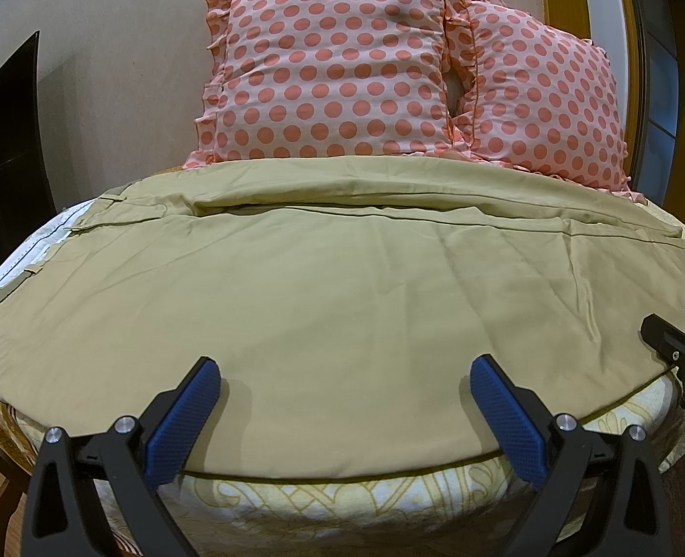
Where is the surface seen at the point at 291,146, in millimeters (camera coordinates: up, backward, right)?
(212, -448, -83)

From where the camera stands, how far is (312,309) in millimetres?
148

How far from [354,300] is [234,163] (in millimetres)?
359

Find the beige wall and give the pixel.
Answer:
[117,55]

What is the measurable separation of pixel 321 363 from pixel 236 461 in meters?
0.053

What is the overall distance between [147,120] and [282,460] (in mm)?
771

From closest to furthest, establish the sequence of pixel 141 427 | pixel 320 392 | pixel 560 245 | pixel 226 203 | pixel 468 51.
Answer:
pixel 141 427, pixel 320 392, pixel 560 245, pixel 226 203, pixel 468 51

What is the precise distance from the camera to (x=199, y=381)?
0.090 meters

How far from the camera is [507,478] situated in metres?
0.075

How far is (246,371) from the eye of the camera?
0.113 metres

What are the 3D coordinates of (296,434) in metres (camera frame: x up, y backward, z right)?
(-0.052, -0.091, -0.016)

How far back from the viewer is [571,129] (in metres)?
0.379

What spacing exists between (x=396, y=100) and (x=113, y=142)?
69.9 cm

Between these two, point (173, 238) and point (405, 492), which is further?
point (173, 238)

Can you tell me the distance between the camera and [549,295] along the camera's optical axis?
14.4 cm

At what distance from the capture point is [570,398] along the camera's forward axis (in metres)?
0.090

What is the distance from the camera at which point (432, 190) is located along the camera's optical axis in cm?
26.0

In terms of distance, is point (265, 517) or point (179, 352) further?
point (179, 352)
